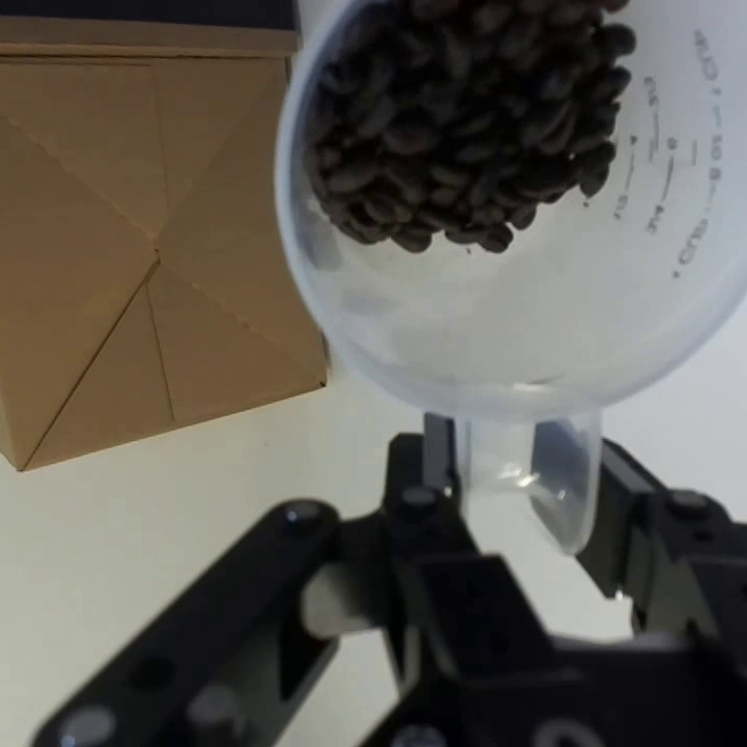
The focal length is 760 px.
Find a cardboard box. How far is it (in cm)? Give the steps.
Location: (138, 333)
Edges: (97, 60), (148, 435)
Apparent size = √((148 - 97)² + (435 - 60)²) = 378 px
True size ≈ 55.9 cm
Distance = focal length · true size / apparent size = 760 · 55.9 / 378 = 112.4 cm
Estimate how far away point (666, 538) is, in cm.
11.8
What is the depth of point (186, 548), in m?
1.584
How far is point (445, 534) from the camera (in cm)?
11.6
